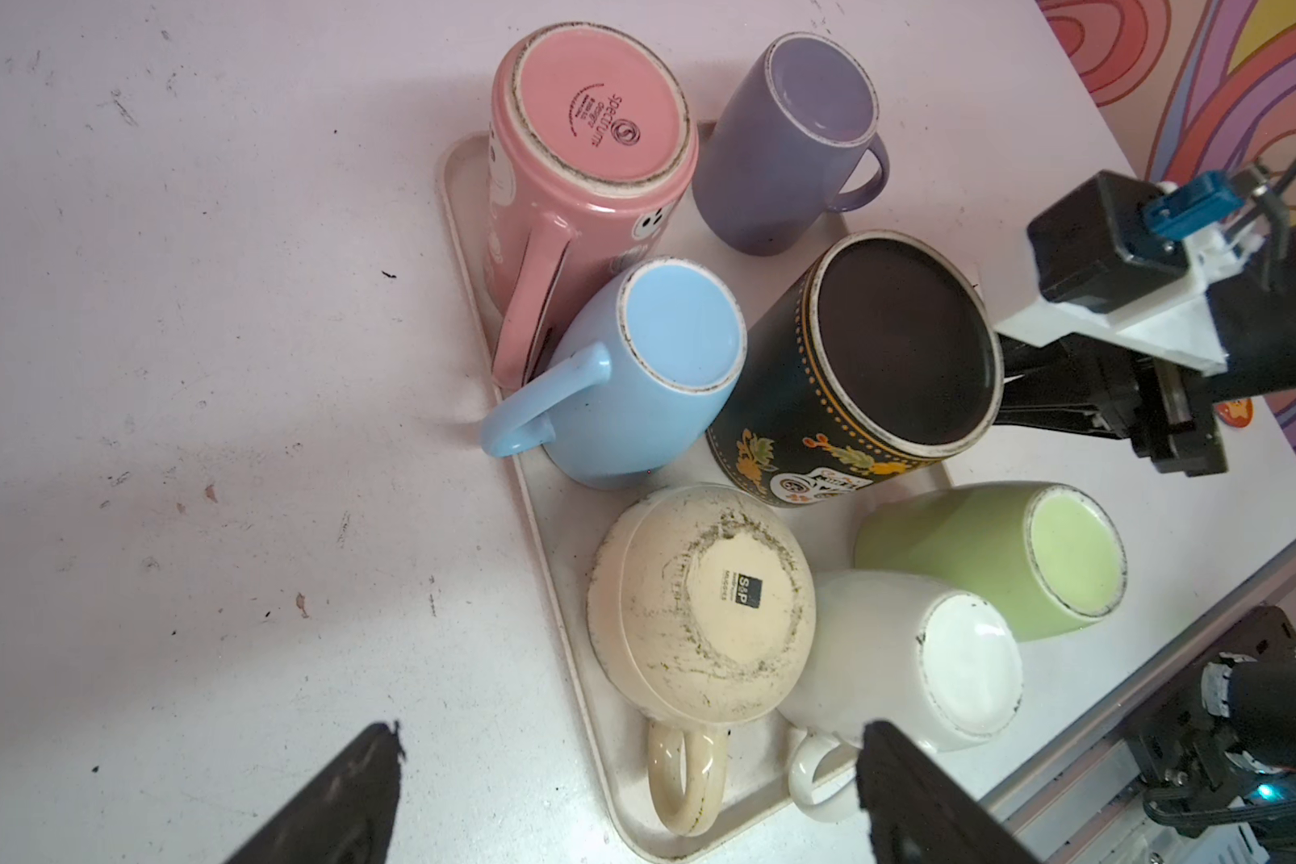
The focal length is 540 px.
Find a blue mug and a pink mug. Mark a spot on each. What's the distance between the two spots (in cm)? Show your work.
Blue mug: at (633, 389), depth ≈ 21.1 cm
Pink mug: at (595, 147), depth ≈ 21.4 cm
Gap in the image plane ≈ 9.1 cm
Depth gap = 21.4 - 21.1 = 0.3 cm
Total distance = sqrt(gap in the image plane^2 + depth gap^2) = sqrt(9.1^2 + 0.3^2) = 9.1 cm
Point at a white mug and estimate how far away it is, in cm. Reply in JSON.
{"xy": [917, 661], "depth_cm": 20.9}
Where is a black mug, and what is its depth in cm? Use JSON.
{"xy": [869, 386], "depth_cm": 22.8}
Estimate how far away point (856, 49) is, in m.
0.463
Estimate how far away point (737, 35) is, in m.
0.427
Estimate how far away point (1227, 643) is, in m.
0.391
